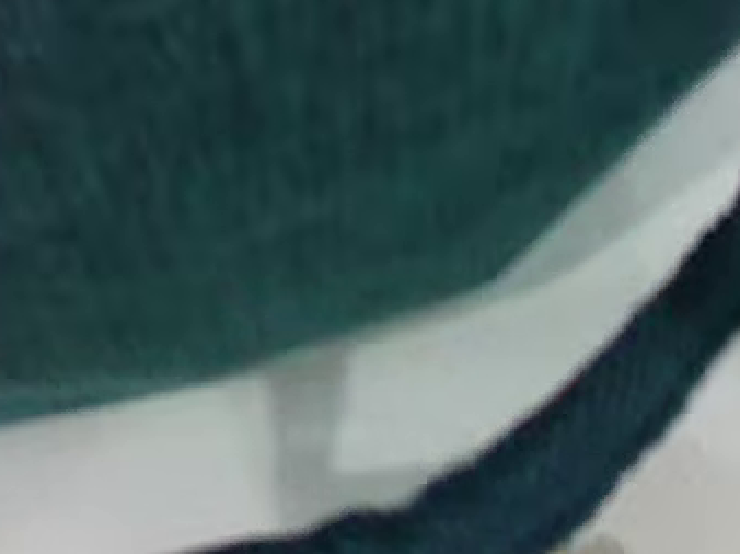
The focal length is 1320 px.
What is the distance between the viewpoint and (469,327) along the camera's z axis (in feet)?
0.735

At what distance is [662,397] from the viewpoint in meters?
0.146

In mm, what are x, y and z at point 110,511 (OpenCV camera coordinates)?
(-44, 40, 228)

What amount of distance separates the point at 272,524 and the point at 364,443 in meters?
0.021

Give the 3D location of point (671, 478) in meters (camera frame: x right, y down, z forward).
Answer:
(0.048, 0.032, 0.215)

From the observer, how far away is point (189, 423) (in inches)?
8.90

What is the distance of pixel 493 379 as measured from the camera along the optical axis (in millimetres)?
224

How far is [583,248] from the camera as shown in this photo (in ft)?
0.733

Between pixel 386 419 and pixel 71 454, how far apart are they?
0.054 m

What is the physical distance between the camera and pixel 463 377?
8.81 inches

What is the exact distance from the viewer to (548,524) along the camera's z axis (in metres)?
0.150

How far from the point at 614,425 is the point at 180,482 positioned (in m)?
0.100

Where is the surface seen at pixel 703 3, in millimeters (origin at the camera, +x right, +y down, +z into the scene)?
(30, -25, 119)

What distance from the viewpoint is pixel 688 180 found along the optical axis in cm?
22.4

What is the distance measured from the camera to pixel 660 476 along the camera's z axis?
0.705 feet
